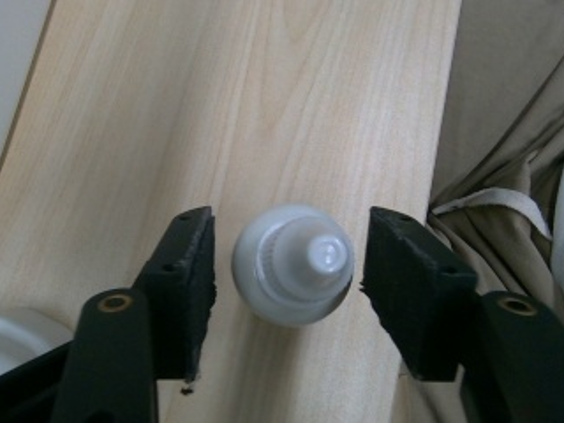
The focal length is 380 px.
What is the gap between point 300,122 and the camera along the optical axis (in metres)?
0.156

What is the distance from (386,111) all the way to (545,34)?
200 millimetres

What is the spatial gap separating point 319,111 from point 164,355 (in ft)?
0.378

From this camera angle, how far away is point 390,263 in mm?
91

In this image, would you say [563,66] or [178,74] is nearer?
[178,74]

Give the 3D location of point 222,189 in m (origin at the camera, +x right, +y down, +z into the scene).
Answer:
(-0.023, -0.009, 0.147)

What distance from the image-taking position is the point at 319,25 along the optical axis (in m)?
0.164

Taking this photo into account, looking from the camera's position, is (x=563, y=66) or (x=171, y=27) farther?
(x=563, y=66)

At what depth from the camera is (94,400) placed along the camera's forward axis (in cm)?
4.7

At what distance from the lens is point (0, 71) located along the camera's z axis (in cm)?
12.2

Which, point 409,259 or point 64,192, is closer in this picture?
point 409,259

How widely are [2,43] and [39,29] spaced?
25mm

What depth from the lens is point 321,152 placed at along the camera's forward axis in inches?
6.10

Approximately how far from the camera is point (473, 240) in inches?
11.38

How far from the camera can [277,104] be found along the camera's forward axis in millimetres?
156

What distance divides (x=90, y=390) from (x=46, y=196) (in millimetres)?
114

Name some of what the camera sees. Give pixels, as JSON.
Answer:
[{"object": "small white bottle", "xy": [293, 263]}]

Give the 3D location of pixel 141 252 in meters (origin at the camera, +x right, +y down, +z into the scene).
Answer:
(-0.052, 0.015, 0.139)
